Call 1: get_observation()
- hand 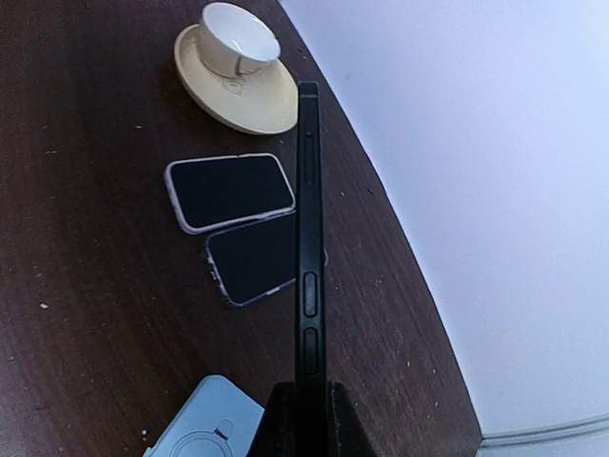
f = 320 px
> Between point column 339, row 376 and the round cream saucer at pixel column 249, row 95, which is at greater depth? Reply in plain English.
The farther one is the round cream saucer at pixel column 249, row 95.
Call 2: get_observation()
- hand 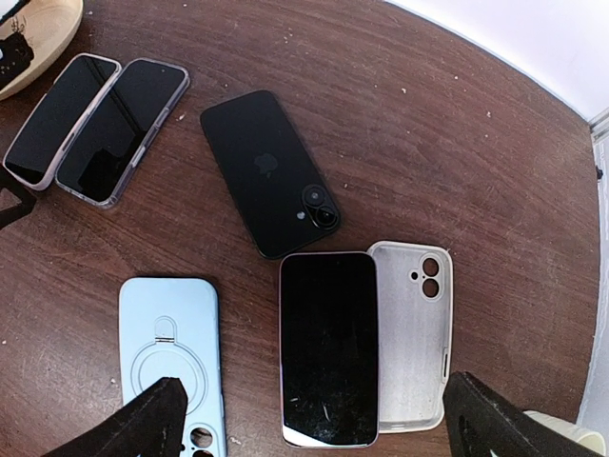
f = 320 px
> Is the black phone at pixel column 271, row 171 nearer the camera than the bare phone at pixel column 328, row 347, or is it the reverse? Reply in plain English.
The bare phone, it seems.
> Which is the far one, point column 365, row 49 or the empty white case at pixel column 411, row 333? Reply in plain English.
Point column 365, row 49 sits farther back.
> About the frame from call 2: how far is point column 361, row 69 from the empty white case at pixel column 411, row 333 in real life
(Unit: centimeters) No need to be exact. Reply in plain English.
The distance is about 26 cm.
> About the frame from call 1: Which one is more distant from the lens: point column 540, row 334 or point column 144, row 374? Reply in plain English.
Point column 540, row 334 sits farther back.
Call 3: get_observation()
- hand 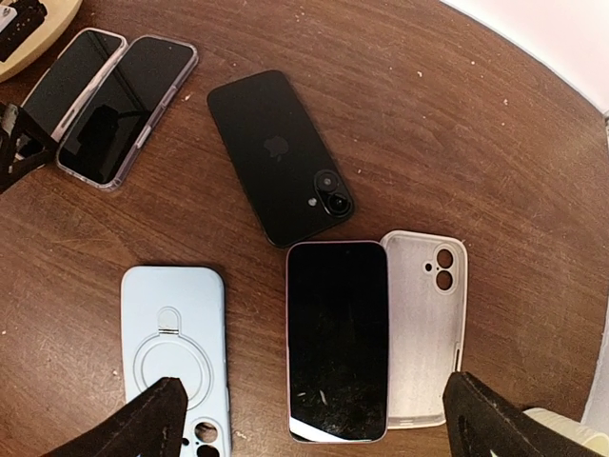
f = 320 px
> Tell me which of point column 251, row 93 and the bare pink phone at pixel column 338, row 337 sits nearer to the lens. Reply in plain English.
The bare pink phone at pixel column 338, row 337, by the look of it.
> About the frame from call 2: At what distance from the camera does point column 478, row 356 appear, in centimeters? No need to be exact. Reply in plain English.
That's 24 cm.
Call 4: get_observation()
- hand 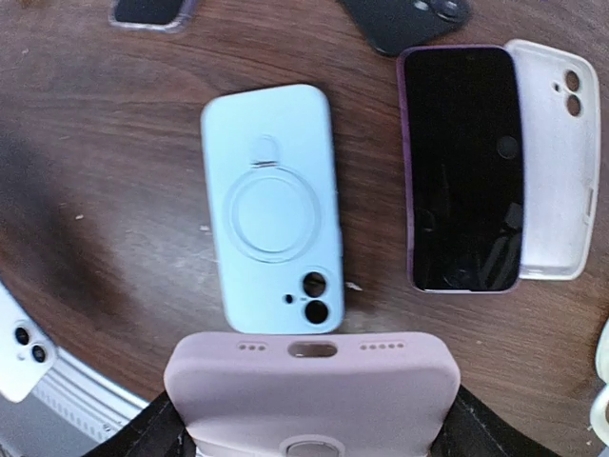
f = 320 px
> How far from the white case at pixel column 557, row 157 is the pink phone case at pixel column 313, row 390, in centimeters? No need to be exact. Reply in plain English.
approx 20 cm
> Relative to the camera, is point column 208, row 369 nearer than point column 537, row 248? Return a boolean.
True
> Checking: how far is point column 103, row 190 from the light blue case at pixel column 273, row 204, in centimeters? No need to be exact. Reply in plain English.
Estimated: 14 cm.
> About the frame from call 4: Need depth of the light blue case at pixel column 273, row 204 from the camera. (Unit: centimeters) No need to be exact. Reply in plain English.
Depth: 18 cm.
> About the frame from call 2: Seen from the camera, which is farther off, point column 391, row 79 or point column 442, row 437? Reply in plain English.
Point column 391, row 79 is farther.
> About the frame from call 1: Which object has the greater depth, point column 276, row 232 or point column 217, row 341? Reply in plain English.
The more distant is point column 276, row 232.
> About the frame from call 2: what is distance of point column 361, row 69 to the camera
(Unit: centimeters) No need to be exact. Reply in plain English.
Approximately 31 cm.
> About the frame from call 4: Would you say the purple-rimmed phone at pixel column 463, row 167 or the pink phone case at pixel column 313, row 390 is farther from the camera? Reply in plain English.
The purple-rimmed phone, it's more distant.
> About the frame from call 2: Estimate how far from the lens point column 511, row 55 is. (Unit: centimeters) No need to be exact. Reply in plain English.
37 cm or so.
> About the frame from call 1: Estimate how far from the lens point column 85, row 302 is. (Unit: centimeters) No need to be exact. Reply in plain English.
It's roughly 20 cm from the lens.
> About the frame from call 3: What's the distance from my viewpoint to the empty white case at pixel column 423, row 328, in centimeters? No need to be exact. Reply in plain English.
It's roughly 23 cm from the lens.
